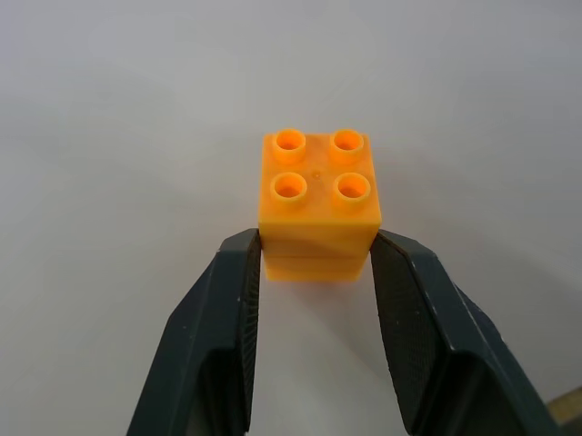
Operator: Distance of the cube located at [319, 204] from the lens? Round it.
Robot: 9cm
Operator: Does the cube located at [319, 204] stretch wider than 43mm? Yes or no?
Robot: No
